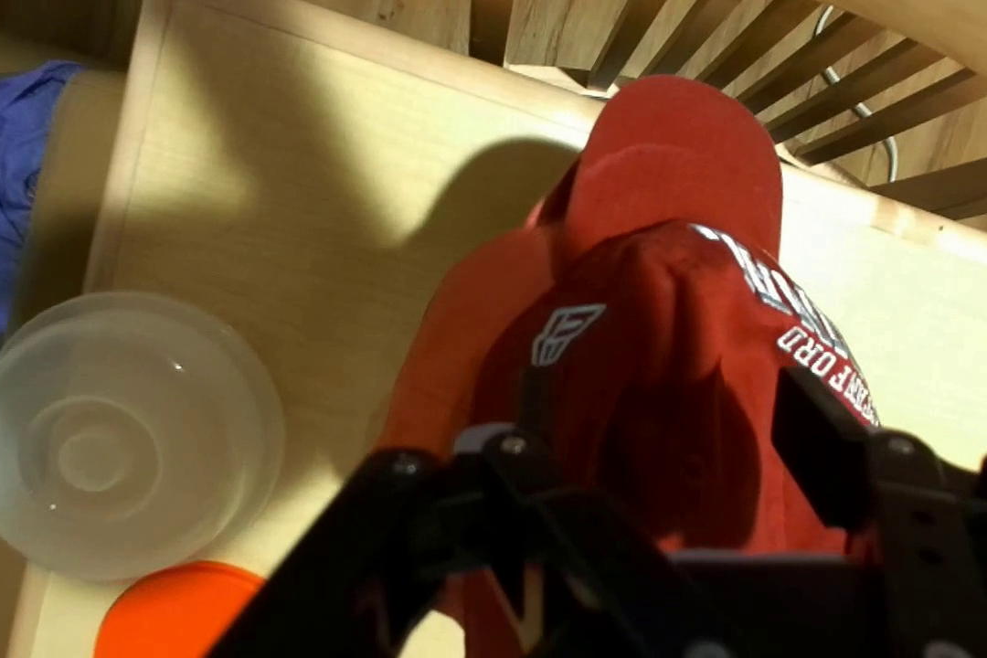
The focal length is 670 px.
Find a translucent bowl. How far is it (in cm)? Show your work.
Location: (125, 435)
Opposite edges: (61, 304), (176, 562)
Apparent size = sqrt((176 - 61)**2 + (562 - 304)**2) = 282 px
Actual size ~ 18.5 cm
Depth = focal length * actual size / apparent size = 670 * 18.5 / 282 = 44.0 cm
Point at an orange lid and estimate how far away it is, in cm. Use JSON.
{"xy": [165, 622], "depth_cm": 48.4}
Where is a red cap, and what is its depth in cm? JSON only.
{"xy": [632, 295], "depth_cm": 18.4}
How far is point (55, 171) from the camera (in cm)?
54.1
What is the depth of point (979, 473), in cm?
12.0
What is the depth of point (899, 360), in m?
0.515
